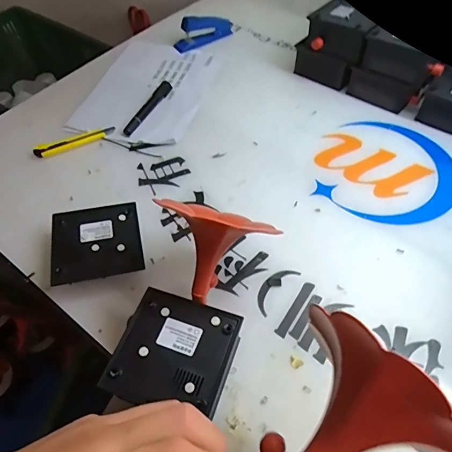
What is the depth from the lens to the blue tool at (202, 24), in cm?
80.8
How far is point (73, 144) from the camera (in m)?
0.620
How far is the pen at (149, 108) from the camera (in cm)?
67.1
